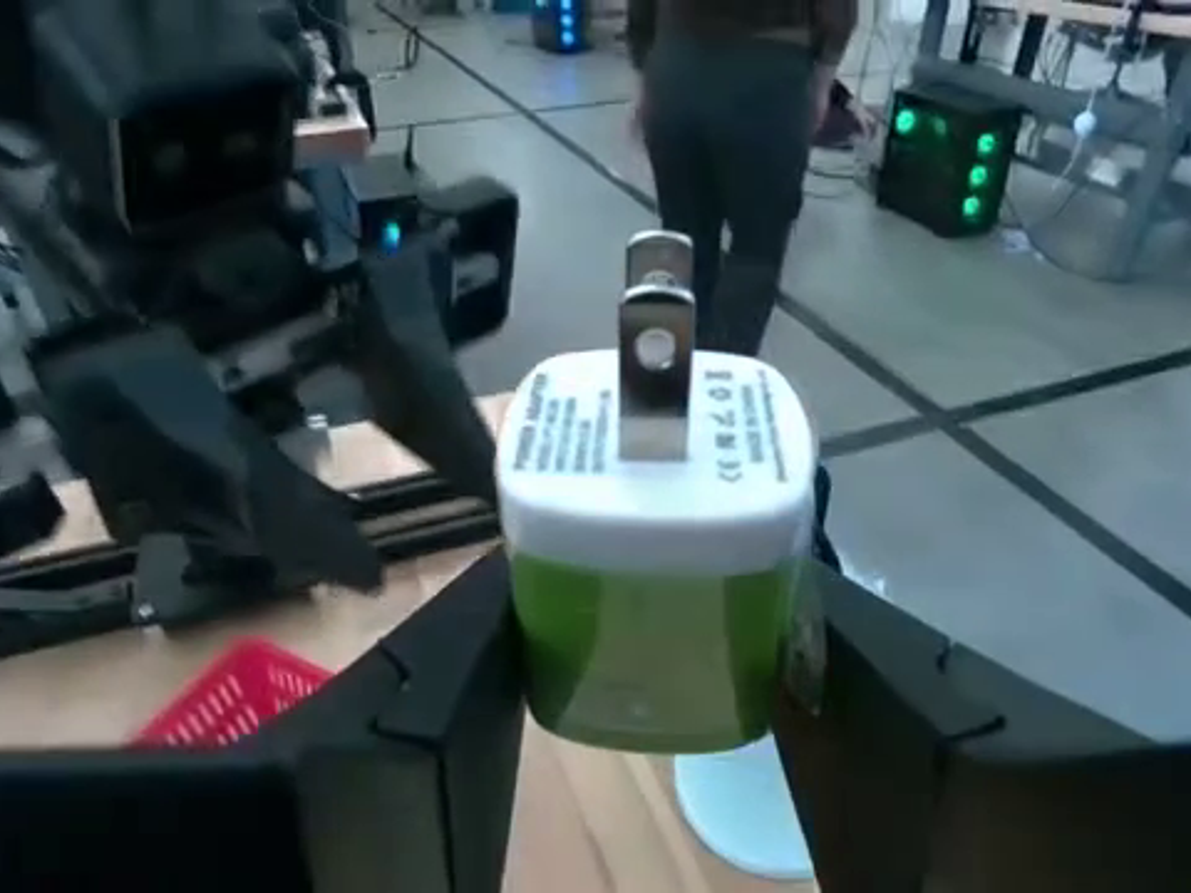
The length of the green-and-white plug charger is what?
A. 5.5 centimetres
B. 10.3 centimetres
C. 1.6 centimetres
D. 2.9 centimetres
A
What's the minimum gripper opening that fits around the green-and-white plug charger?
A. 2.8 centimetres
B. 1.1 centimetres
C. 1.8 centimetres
A
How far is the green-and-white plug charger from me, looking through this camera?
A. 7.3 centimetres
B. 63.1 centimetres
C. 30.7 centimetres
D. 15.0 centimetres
A
